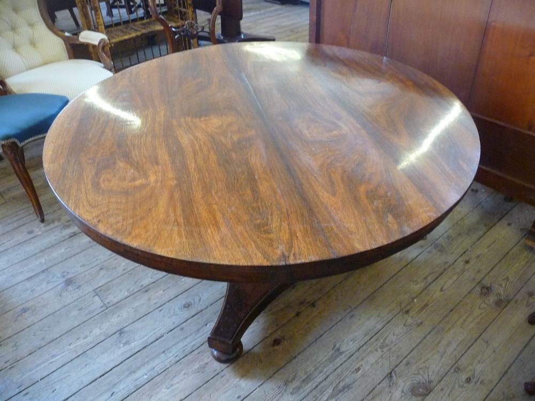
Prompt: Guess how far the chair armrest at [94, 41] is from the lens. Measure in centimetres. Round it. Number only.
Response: 305

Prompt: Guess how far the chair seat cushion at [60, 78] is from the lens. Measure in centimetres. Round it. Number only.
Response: 290

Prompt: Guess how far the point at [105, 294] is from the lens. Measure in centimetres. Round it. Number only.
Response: 233

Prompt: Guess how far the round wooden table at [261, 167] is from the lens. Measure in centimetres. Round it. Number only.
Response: 176

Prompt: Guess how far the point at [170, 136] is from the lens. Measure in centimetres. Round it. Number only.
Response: 189

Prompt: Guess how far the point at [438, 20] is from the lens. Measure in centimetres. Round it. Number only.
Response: 255

